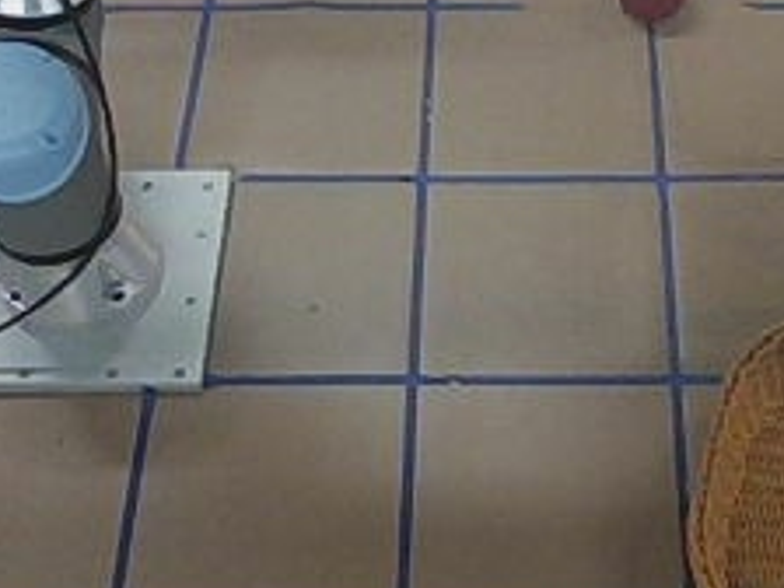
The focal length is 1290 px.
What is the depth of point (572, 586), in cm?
108.3
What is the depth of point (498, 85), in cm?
136.0
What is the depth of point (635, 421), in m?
1.16
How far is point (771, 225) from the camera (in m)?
1.27
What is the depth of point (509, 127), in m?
1.33
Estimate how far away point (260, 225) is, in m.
1.27
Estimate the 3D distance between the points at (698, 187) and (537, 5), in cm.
30.4
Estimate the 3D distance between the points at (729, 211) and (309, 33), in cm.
50.2
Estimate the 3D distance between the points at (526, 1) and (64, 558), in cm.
77.5
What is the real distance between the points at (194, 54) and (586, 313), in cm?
53.7
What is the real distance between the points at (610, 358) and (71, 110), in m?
0.50
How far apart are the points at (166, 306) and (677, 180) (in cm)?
51.5
